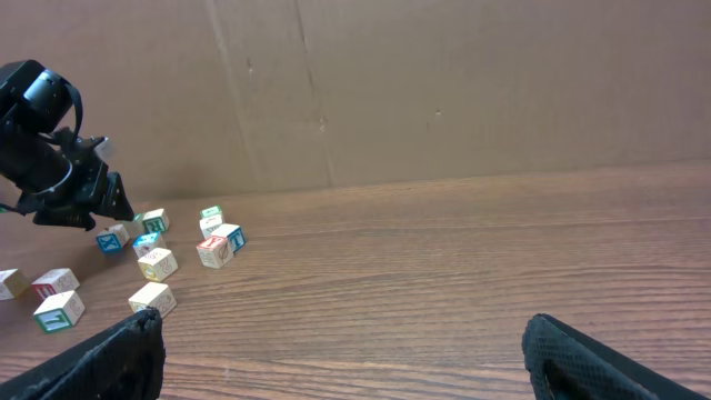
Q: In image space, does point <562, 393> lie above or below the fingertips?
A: Below
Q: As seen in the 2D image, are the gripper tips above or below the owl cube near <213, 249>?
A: Below
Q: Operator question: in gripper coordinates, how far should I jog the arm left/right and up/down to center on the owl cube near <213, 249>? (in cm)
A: Left by 18.0 centimetres; down by 17.9 centimetres
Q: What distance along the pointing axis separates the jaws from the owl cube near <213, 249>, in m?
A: Roughly 0.319 metres
